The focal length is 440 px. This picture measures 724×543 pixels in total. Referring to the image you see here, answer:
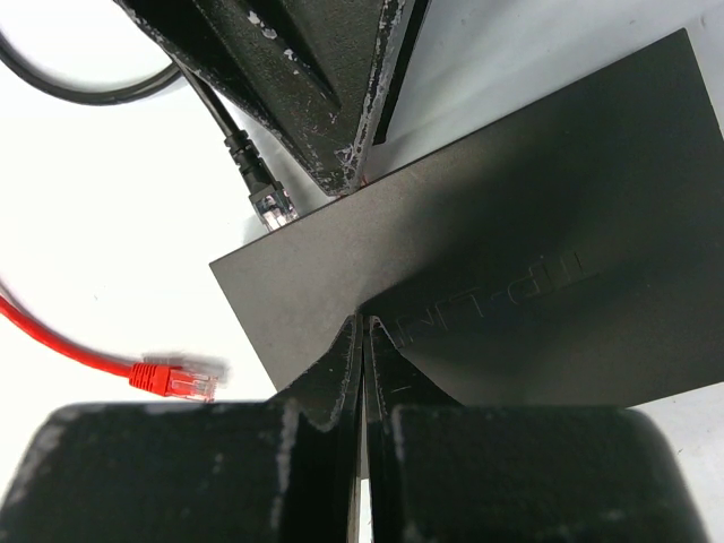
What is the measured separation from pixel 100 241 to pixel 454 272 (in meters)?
0.17

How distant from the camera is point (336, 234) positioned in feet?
0.54

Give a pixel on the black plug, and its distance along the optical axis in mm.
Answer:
(269, 204), 170 mm

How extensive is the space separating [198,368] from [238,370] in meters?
0.02

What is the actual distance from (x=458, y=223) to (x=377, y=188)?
0.03 m

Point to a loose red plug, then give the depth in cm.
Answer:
[175,379], 21.8 cm

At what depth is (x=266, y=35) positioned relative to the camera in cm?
11.6

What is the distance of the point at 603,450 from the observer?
0.112ft

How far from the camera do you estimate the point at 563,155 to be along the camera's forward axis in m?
0.14

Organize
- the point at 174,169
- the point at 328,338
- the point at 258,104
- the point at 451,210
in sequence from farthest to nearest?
the point at 174,169 > the point at 328,338 > the point at 451,210 > the point at 258,104

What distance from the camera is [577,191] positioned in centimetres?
14.5

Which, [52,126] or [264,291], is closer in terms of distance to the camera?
[264,291]

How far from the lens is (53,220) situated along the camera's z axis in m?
0.22

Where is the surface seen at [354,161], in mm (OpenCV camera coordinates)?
(-5, -35, 144)

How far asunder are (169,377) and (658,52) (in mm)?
232

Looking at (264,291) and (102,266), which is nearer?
(264,291)

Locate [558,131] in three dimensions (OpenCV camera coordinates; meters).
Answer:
(0.059, -0.044, 0.142)

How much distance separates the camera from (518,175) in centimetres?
14.7

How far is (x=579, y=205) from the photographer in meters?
0.14
